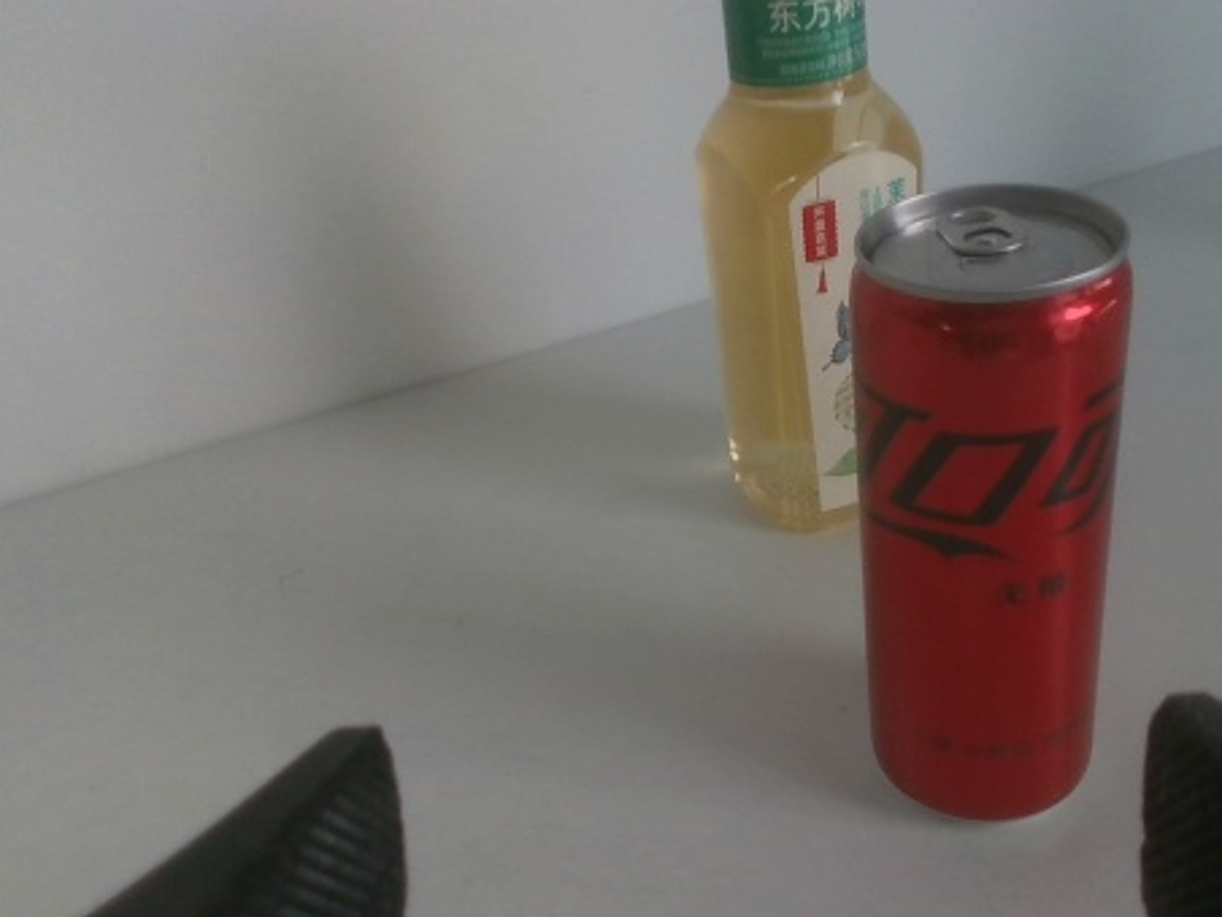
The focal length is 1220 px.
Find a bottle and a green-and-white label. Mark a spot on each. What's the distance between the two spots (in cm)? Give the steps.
Bottle: pixel (809, 147), depth ≈ 35.3 cm
Green-and-white label: pixel (798, 39), depth ≈ 34.3 cm
Offset in the image plane ≈ 2.8 cm
Depth offset = 35.3 − 34.3 = 1.0 cm
Straight-line distance = √(offset in the image plane² + depth offset²) = √(2.8² + 1.0²) = 3.0 cm
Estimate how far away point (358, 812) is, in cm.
10.5
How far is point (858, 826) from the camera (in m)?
0.311
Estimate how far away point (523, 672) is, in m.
0.374
